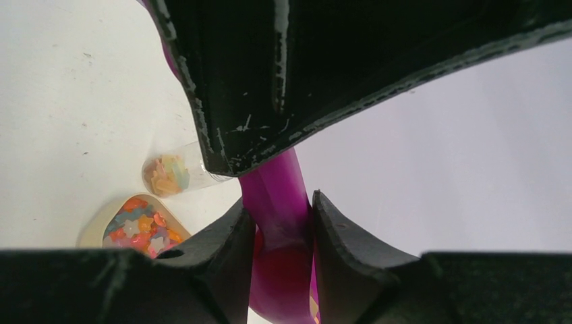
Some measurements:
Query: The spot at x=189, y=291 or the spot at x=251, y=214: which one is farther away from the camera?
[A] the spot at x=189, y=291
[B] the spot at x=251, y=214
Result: B
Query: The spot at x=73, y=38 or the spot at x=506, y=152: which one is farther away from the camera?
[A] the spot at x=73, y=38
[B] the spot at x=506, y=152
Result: B
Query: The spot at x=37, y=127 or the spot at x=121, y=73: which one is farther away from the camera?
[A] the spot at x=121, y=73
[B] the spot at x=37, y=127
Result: A
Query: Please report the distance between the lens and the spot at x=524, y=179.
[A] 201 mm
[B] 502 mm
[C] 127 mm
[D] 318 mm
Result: B
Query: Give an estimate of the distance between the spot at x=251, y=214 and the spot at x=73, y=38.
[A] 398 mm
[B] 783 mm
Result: A
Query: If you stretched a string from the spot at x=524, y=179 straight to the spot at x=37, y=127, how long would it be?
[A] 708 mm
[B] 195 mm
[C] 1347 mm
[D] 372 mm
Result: A
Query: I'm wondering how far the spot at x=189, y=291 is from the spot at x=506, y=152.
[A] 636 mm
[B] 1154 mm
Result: A
